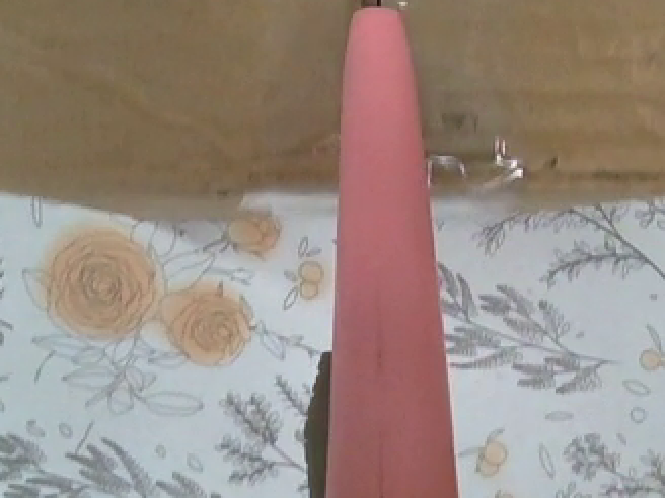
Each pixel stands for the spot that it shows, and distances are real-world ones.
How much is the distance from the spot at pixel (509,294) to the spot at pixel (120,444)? About 15.7 cm.
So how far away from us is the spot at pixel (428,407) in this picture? About 7.9 cm.
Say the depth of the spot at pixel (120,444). About 29.2 cm.
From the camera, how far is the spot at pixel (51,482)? About 29.0 cm.
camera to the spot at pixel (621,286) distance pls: About 30.9 cm.
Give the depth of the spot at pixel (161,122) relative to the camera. About 12.9 cm.
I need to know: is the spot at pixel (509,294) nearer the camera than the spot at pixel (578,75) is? Nope.
